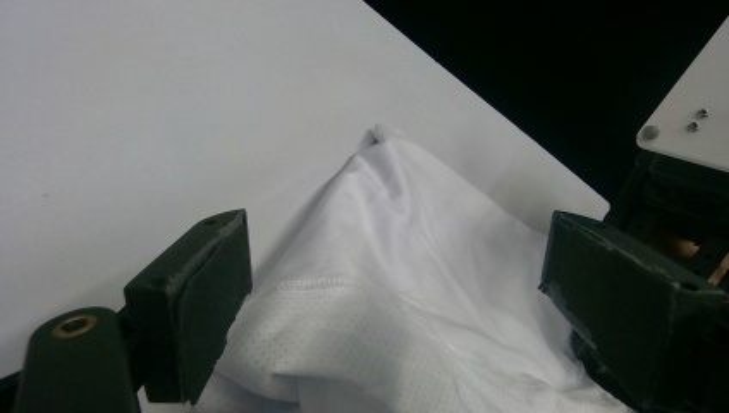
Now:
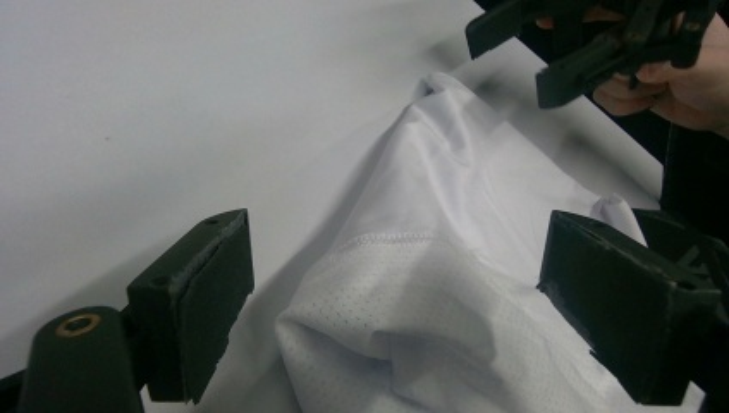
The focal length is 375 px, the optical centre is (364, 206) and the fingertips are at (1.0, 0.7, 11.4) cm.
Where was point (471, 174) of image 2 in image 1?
[407, 220]
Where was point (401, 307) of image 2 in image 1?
[299, 350]
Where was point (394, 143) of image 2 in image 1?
[330, 193]
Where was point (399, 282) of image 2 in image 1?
[304, 327]
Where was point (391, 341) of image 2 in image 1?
[298, 384]
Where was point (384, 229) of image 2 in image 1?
[300, 276]
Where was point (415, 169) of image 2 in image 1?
[344, 217]
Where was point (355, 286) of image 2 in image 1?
[260, 331]
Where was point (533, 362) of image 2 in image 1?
[436, 399]
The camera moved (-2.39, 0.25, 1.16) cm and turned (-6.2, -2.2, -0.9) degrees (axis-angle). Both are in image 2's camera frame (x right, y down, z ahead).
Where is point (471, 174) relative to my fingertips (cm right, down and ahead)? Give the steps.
Same point in image 1: (407, 220)
Lens distortion: small
Corrected for the turn = (407, 220) rotated by (6.2, 2.2, 0.9) degrees = (422, 180)
Disparity in x = 422 - 471 = -49 px
Pixels from centre = 422 - 364 = 58 px
Depth = (focal length · move right - pixels from centre · move ahead) / disparity = (375 · (-2.39) - 58 · 1.16) / (-49) = (-896.25 - 67.28) / (-49) = -963.53 / (-49) = 19.7 cm
Right of the camera = (x - centre x) · depth / focal length = (471 - 364) · 19.7 / 375 = 5.6 cm
Down from the camera = (y - centre y) · depth / focal length = (174 - 206) · 19.7 / 375 = -1.7 cm
Offset = (right, down, depth) - fingertips = (5.6, -1.7, 19.7) - (1.0, 0.7, 11.4) = (4.6, -2.4, 8.3) cm
Between the fingers? no
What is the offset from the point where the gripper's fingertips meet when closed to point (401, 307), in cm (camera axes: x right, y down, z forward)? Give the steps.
Same point in image 1: (299, 350)
Lens distortion: small
Corrected for the turn = (299, 350) rotated by (6.2, 2.2, 0.9) degrees = (314, 304)
Disparity in x = 314 - 401 = -87 px
Pixels from centre = 314 - 364 = -50 px
Depth = (focal length · move right - pixels from centre · move ahead) / disparity = (375 · (-2.39) - (-50) · 1.16) / (-87) = (-896.25 - (-58)) / (-87) = -838.25 / (-87) = 9.6 cm
Right of the camera = (x - centre x) · depth / focal length = (401 - 364) · 9.6 / 375 = 0.9 cm
Down from the camera = (y - centre y) · depth / focal length = (307 - 206) · 9.6 / 375 = 2.6 cm
Offset = (right, down, depth) - fingertips = (0.9, 2.6, 9.6) - (1.0, 0.7, 11.4) = (-0.1, 1.9, -1.8) cm
Between the fingers? maybe
